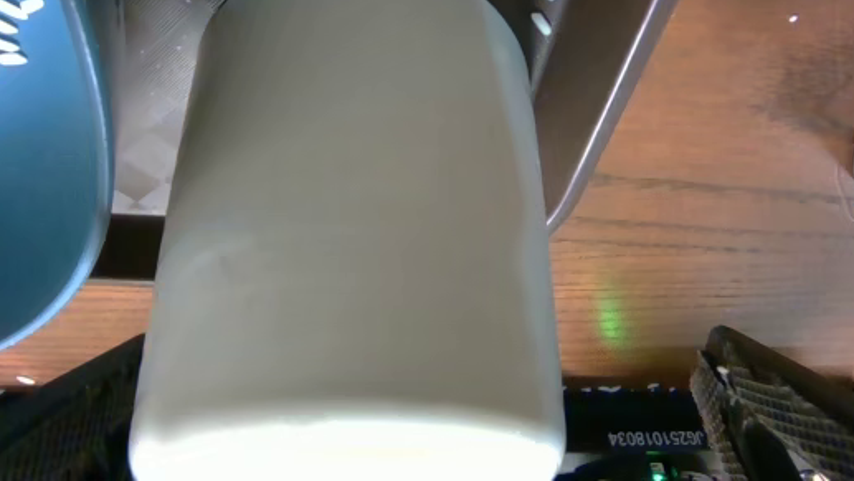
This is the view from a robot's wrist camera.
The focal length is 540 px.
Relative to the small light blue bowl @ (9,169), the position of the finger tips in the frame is lower.
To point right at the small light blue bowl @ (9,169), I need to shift 8.7 cm to the left and 2.7 cm up.
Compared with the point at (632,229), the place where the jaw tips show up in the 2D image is lower.
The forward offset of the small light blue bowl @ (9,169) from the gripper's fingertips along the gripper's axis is 2.9 cm.
